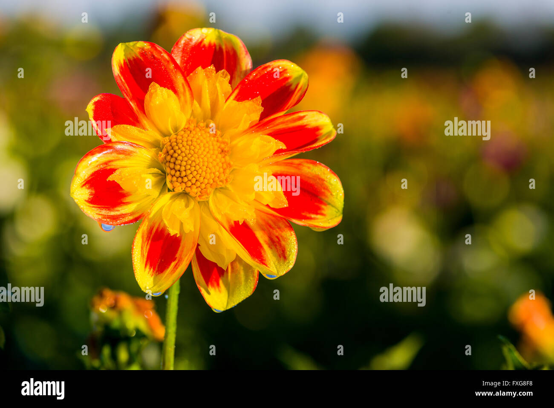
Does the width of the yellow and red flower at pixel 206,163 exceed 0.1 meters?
No.

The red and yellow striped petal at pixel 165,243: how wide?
0.018 meters.

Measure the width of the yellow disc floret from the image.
0.020 meters.

